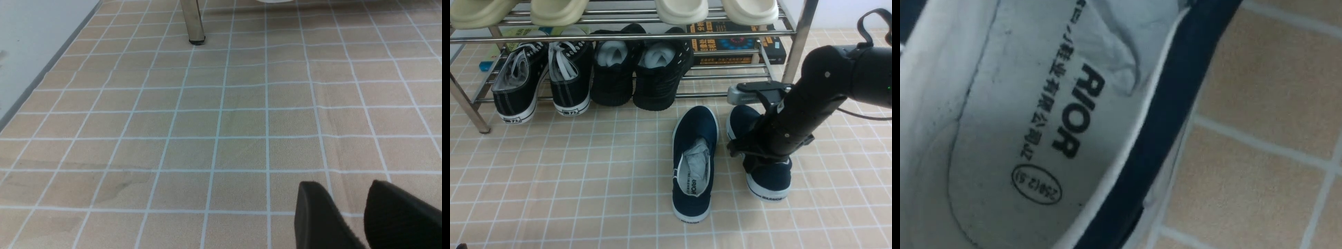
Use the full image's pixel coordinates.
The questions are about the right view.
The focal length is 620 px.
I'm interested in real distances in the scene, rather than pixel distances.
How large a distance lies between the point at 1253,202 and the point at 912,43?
10.9 centimetres

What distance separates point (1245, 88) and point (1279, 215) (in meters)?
0.04

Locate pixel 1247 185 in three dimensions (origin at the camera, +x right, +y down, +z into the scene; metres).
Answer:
(0.040, 0.019, 0.194)

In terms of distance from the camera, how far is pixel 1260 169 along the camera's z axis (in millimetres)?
191

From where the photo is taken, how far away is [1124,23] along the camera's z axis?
172 millimetres

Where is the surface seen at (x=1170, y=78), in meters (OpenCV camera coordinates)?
(0.011, -0.010, 0.134)

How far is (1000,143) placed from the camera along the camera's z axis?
0.19 m

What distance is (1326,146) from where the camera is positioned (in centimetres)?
18.4

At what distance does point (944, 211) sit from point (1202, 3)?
0.343 ft

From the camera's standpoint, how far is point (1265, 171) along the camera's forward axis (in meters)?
0.19

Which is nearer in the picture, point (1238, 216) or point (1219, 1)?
point (1219, 1)

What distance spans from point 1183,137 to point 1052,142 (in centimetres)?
4.1

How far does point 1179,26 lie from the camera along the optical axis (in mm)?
131

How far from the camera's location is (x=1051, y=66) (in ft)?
0.61

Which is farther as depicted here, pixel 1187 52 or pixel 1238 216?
pixel 1238 216

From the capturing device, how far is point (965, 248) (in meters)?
0.19

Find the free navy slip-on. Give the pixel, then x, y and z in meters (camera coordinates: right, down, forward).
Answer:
(1177,52), at (0.012, -0.015, 0.132)

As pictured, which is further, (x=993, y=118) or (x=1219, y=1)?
(x=993, y=118)
